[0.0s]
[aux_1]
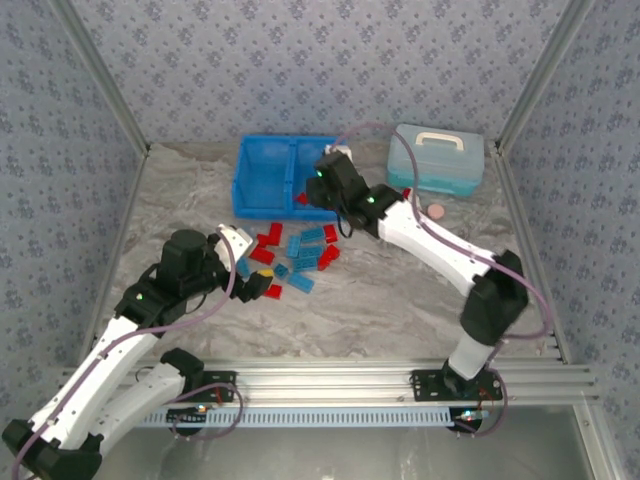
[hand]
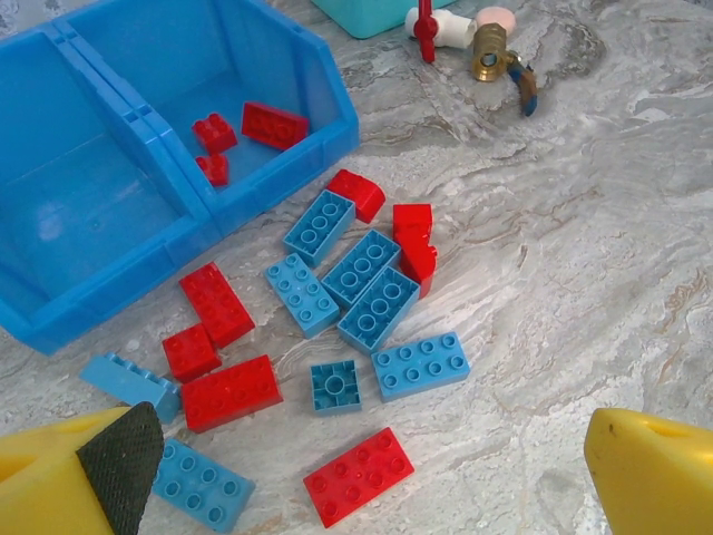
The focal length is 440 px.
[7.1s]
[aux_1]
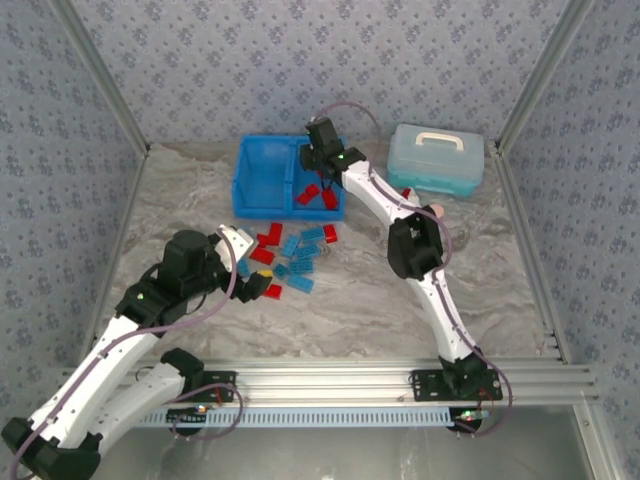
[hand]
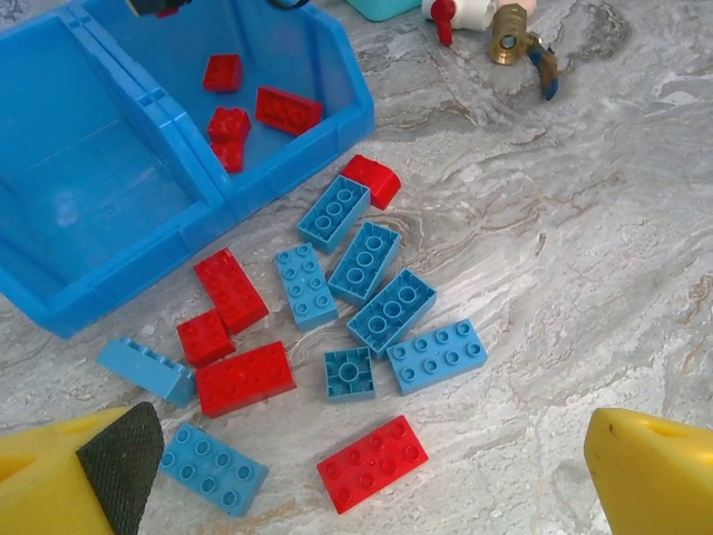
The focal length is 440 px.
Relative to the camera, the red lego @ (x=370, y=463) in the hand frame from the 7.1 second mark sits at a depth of 270 millimeters.
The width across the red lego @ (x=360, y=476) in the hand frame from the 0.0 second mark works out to 31 millimeters.
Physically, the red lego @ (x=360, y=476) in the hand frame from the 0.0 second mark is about 64 millimeters in length.
